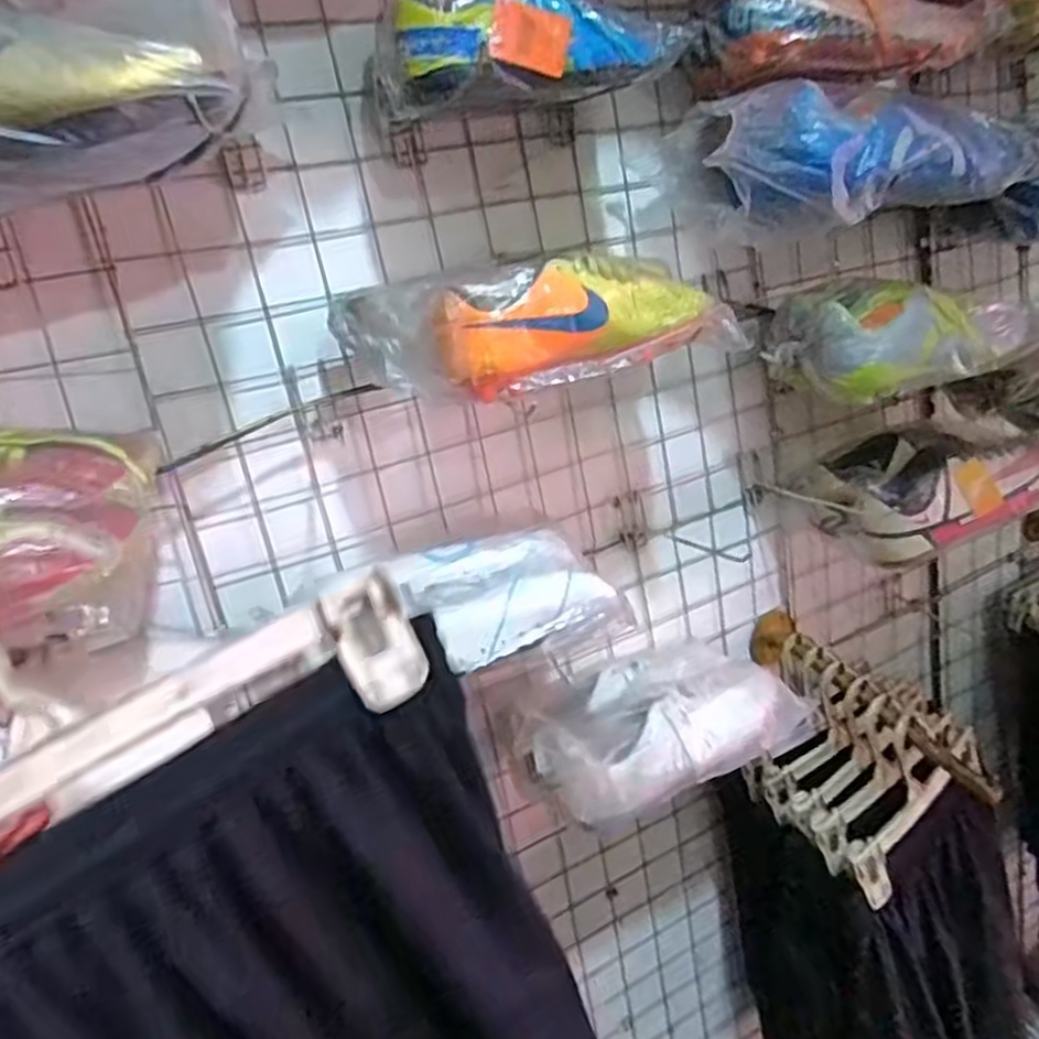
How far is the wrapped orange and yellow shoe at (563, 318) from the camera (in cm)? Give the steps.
Opposite edges: (348, 356), (716, 297)
True size parallel to the image plane ≈ 29.1 cm
Size in pixels = √((716 − 348)² + (356 − 297)²) = 373 px
Focal length ≈ 780 px
Depth = focal length × true size ÷ size in pixels = 780 × 29.1 ÷ 373 = 60.9 cm
